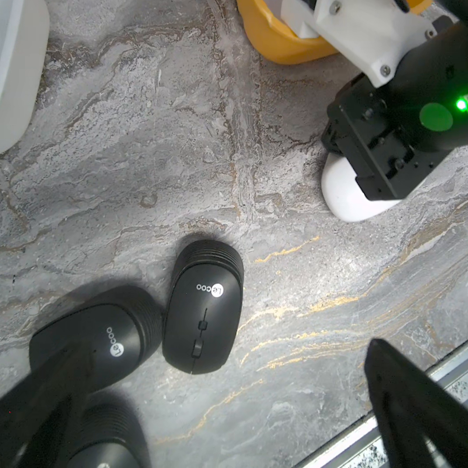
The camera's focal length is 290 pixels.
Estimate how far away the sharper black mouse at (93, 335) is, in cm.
19.8
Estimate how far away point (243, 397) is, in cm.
25.1
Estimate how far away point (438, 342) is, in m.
0.279
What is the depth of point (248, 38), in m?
0.268
